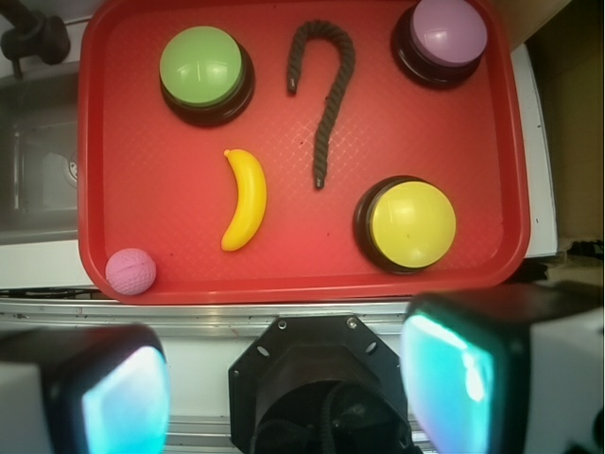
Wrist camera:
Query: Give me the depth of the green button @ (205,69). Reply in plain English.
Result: The green button @ (205,69) is at a depth of 251 millimetres.
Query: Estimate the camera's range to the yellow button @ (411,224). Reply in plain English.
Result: In camera coordinates, the yellow button @ (411,224) has a depth of 249 millimetres.
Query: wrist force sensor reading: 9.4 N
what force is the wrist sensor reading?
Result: 9.4 N
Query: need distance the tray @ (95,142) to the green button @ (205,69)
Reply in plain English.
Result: distance from the tray @ (95,142) to the green button @ (205,69) is roughly 121 millimetres
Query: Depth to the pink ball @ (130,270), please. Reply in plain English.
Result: The pink ball @ (130,270) lies at roughly 252 millimetres from the camera.
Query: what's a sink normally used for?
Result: washing things with water
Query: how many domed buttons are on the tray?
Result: there are three domed buttons on the tray.
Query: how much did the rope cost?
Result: i can't tell the rope's price from a photo.
